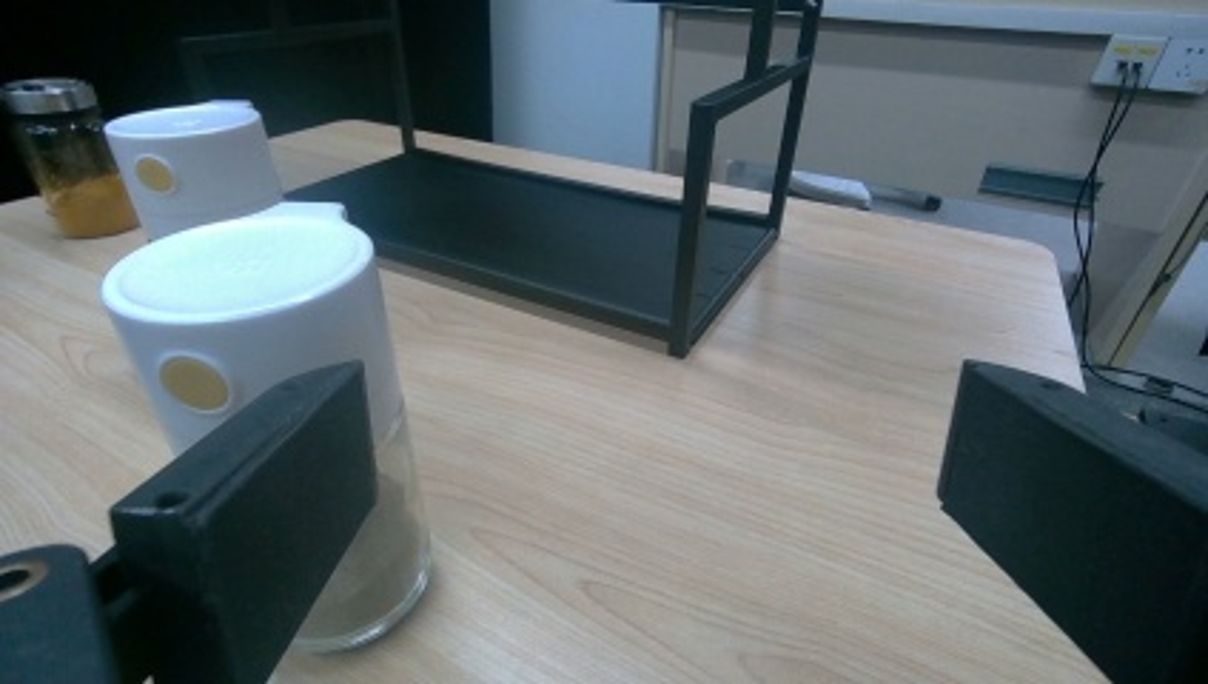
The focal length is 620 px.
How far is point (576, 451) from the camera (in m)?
0.305
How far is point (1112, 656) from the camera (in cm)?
6.5
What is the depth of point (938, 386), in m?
0.372
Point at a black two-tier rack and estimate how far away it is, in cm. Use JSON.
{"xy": [554, 232], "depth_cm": 52.7}
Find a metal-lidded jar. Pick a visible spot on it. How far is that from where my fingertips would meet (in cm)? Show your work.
Where the fingertips would meet: pixel (652, 378), depth ≈ 11.2 cm
Metal-lidded jar: pixel (58, 158), depth ≈ 50.7 cm
Forward = object depth − fingertip depth = 50.7 − 11.2 = 39.5 cm
Right of the fingertips ≈ -45.7 cm
Down from the fingertips ≈ -15.8 cm
Distance = √(forward² + right² + down²) = √(39.5² + (-45.7)² + (-15.8)²) = 62.4 cm
